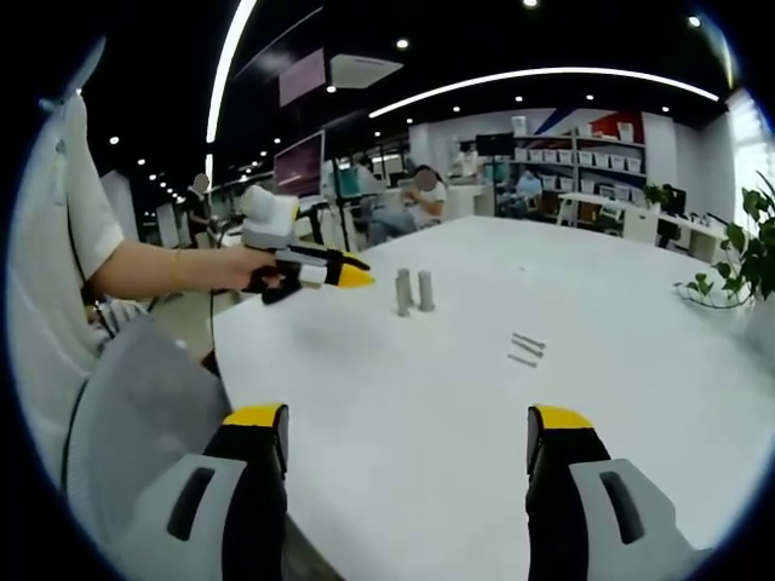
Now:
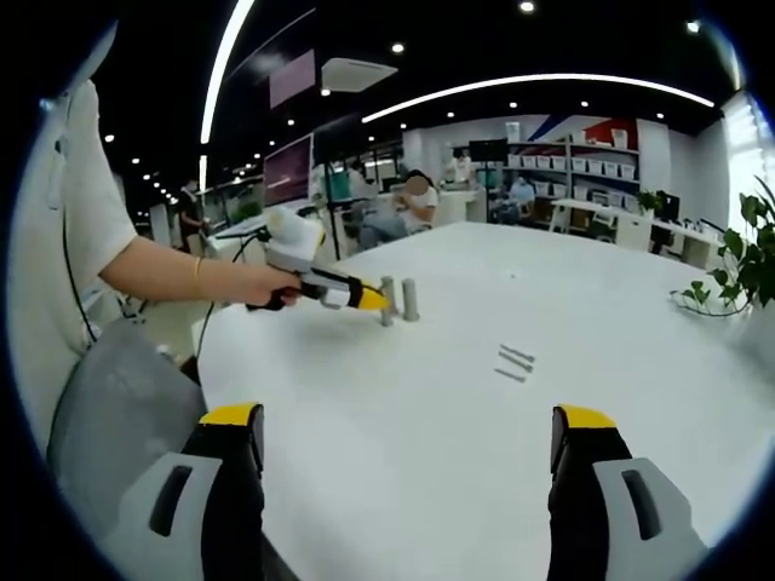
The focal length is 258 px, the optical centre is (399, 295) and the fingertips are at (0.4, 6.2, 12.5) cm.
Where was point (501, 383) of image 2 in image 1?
[513, 369]
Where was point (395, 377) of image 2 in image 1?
[411, 363]
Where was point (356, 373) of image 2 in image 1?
[372, 361]
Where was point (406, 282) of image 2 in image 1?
[421, 275]
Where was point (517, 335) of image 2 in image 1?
[526, 325]
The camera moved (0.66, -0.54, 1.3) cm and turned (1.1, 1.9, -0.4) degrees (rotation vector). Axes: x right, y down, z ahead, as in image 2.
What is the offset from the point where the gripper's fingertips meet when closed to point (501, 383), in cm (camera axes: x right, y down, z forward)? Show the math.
Match in image 1: (513, 369)
Lens distortion: small
Without the rotation = (513, 369) rotated by (-1.1, -1.9, 0.4) degrees = (503, 374)
Shift in y = 374 - 383 = -9 px, too small to triangulate
Estimated depth ≈ 25.8 cm
Right of the camera ≈ 11.2 cm
Down from the camera ≈ 9.7 cm
Offset = (right, down, depth) - fingertips = (11.2, 9.7, 25.8) - (0.4, 6.2, 12.5) = (10.8, 3.5, 13.3) cm
Between the fingers? no
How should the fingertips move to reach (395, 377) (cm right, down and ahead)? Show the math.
Match in image 1: (411, 363)
Lens distortion: small
Without the rotation = (411, 363) rotated by (-1.1, -1.9, 0.4) degrees = (402, 368)
Shift in y = 368 - 377 = -9 px, too small to triangulate
Estimated depth ≈ 28.9 cm
Right of the camera ≈ -0.5 cm
Down from the camera ≈ 9.4 cm
Offset = (right, down, depth) - fingertips = (-0.5, 9.4, 28.9) - (0.4, 6.2, 12.5) = (-0.9, 3.2, 16.4) cm
Between the fingers? no
